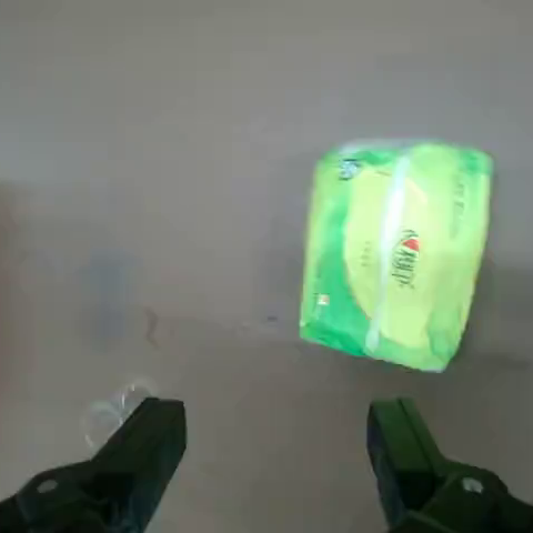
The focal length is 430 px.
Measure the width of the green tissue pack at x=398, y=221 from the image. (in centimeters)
10.6cm.
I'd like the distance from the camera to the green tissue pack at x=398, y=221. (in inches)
9.8in.
